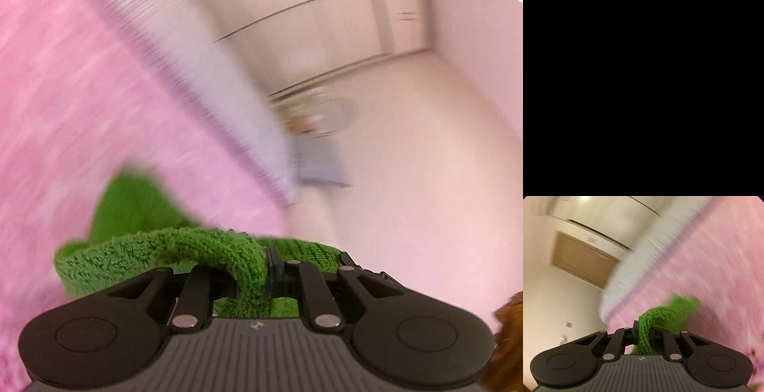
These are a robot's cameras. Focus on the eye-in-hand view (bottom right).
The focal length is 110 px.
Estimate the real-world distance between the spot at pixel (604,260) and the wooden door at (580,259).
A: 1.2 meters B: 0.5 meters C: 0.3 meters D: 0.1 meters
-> B: 0.5 meters
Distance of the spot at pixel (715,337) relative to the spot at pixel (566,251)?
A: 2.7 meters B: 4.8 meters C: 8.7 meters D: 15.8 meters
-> A: 2.7 meters
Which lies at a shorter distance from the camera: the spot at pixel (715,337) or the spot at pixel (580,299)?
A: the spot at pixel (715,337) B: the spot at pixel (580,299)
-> A: the spot at pixel (715,337)
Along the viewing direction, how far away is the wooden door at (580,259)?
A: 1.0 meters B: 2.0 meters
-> B: 2.0 meters
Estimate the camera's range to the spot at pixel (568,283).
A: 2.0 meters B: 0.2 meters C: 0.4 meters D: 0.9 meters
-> A: 2.0 meters
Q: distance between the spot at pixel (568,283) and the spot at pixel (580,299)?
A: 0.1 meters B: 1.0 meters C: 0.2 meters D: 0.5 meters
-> D: 0.5 meters
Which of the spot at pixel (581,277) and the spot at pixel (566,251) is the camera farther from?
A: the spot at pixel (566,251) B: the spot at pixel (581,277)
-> B: the spot at pixel (581,277)
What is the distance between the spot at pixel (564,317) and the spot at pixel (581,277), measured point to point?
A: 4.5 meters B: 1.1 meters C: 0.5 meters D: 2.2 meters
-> B: 1.1 meters
